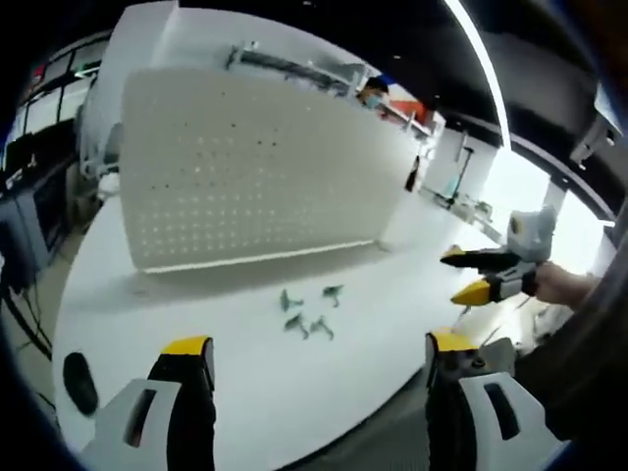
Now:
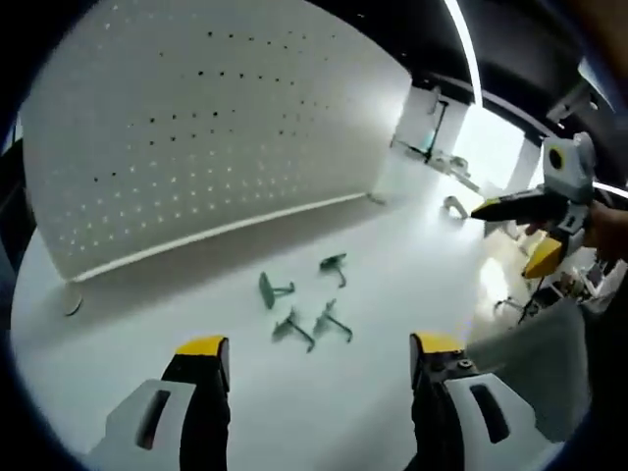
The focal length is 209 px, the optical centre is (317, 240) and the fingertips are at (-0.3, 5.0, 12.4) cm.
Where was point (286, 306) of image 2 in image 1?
[295, 314]
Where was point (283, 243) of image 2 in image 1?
[298, 273]
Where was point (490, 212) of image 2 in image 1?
[456, 260]
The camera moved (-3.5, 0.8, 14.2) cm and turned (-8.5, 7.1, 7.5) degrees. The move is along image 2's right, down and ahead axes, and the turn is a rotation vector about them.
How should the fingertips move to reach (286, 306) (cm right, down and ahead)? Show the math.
Match in image 1: (295, 314)
Lens distortion: too large to triangulate
Depth: about 22.8 cm
Right of the camera: about -3.5 cm
Down from the camera: about 7.5 cm
From the fingertips = (right, down, depth) - fingertips = (-3.5, 7.5, 22.8) - (-0.3, 5.0, 12.4) = (-3.2, 2.5, 10.4) cm
Is that point where the fingertips would close? no
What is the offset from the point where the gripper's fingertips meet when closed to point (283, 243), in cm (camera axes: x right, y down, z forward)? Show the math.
Match in image 1: (298, 273)
Lens distortion: small
Corrected for the turn = (298, 273) rotated by (8.5, -7.1, -7.5) degrees = (274, 246)
Parallax in x = 274 - 283 = -9 px, too small to triangulate
Depth: about 31.5 cm
Right of the camera: about -5.2 cm
Down from the camera: about 0.6 cm
From the fingertips = (right, down, depth) - fingertips = (-5.2, 0.6, 31.5) - (-0.3, 5.0, 12.4) = (-4.9, -4.4, 19.1) cm
Is that point where the fingertips would close? no
